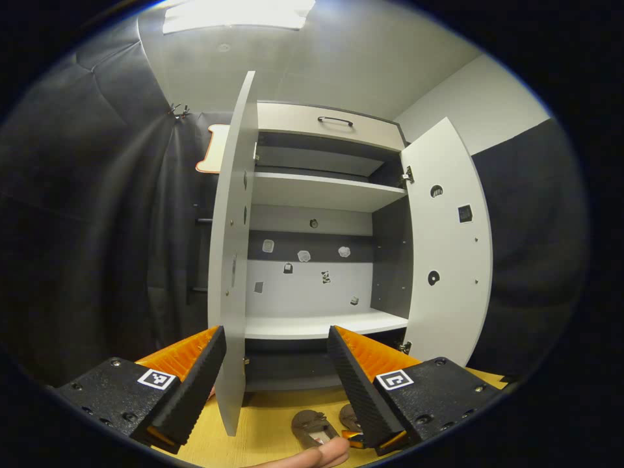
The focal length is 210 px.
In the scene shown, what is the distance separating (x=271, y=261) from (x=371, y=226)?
0.415 meters

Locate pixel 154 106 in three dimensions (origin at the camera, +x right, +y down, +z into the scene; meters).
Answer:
(-0.600, -0.607, 0.499)

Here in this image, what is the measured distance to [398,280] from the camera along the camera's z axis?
24.39 inches

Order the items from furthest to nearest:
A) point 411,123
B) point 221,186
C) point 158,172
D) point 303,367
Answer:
point 411,123 > point 158,172 > point 303,367 > point 221,186

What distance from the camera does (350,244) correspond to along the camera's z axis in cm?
77.6

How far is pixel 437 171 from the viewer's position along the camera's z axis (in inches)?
17.73

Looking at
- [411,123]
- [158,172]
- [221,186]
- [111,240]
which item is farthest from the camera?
[411,123]

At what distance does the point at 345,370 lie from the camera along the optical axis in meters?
0.097

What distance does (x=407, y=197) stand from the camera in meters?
0.595

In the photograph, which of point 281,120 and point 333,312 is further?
point 333,312

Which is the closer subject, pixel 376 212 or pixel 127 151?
pixel 127 151

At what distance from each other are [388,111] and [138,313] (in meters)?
2.690

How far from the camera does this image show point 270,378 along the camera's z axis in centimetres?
45.0

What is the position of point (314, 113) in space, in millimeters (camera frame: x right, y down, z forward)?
(25, -431, 557)

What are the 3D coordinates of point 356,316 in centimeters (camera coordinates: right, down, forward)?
(15.8, 30.9, 63.5)

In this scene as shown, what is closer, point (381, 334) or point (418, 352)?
point (418, 352)

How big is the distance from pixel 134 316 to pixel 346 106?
247.5 centimetres

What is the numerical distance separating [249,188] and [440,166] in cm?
47.8

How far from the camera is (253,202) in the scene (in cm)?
69.0

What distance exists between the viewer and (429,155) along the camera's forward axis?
473 millimetres

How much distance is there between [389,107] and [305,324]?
2.337 m

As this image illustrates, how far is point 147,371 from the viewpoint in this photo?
0.165 feet

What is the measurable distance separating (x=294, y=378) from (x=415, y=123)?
7.685 feet
